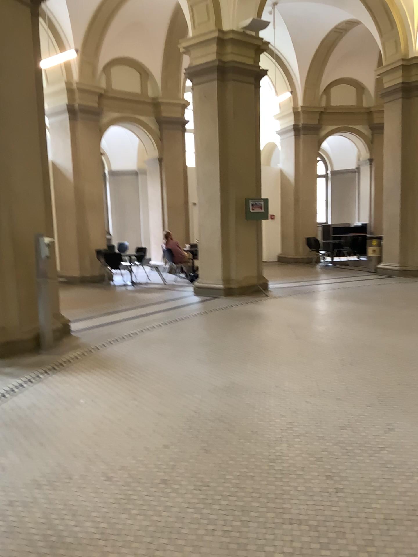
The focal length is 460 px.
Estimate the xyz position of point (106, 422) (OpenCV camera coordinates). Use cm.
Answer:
(-74, 104, 332)

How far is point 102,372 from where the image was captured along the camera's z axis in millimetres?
4383

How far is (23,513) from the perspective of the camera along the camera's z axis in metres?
2.31

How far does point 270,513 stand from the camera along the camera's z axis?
7.36ft

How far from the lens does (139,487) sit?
2.50 m

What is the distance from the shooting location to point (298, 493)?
239 centimetres

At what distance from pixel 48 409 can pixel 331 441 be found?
83.6 inches

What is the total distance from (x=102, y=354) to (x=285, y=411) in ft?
7.42

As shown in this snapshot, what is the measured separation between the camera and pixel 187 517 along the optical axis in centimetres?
223

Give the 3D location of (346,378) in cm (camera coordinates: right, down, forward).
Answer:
(119, 89, 404)

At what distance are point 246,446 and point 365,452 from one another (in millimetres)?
720

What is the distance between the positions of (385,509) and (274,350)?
2.67 metres

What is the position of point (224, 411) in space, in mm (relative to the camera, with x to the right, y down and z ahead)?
(107, 999, 3443)

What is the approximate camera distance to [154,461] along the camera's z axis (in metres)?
2.76

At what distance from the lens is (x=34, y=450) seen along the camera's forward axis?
2.95m

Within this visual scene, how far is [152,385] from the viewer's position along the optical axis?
13.2 ft
